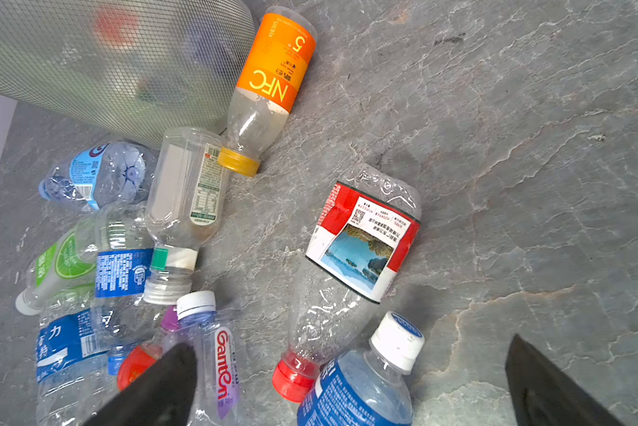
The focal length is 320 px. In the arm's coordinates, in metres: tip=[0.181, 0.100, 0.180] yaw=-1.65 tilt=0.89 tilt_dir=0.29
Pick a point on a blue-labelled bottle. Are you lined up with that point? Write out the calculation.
Blue-labelled bottle: at (359, 408)
Where the gripper would land if lowered vertically: (442, 323)
Gap right in the image ≈ -0.043 m
Gap up in the image ≈ -0.041 m
Image right, in the arm's axes = (cos(yaw), sin(yaw)) = (cos(-1.65), sin(-1.65)) = (-0.079, -0.997)
Image up, in the arm's axes = (-sin(yaw), cos(yaw)) = (0.997, -0.079)
Move = gap right × image right + gap up × image up = -0.043 × (-0.079, -0.997) + (-0.041) × (0.997, -0.079) = (-0.037, 0.046) m
Target = tip + move = (0.181, 0.100) + (-0.037, 0.046) = (0.144, 0.146) m
Length of the move = √((-0.037)² + 0.046²) = 0.059 m
Lined up (within 0.02 m)? 0.059 ≥ 0.02, so no
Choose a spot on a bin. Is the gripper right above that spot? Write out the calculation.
Bin: at (84, 23)
Where the gripper would land if lowered vertically: (442, 323)
Gap right in the image ≈ -0.219 m
Gap up in the image ≈ 0.202 m
Image right, in the arm's axes = (cos(yaw), sin(yaw)) = (cos(-1.65), sin(-1.65)) = (-0.079, -0.997)
Image up, in the arm's axes = (-sin(yaw), cos(yaw)) = (0.997, -0.079)
Move = gap right × image right + gap up × image up = -0.219 × (-0.079, -0.997) + 0.202 × (0.997, -0.079) = (0.219, 0.202) m
Target = tip + move = (0.181, 0.100) + (0.219, 0.202) = (0.400, 0.302) m
Length of the move = √(0.219² + 0.202²) = 0.298 m
Lined up (within 0.02 m)? 0.298 ≥ 0.02, so no
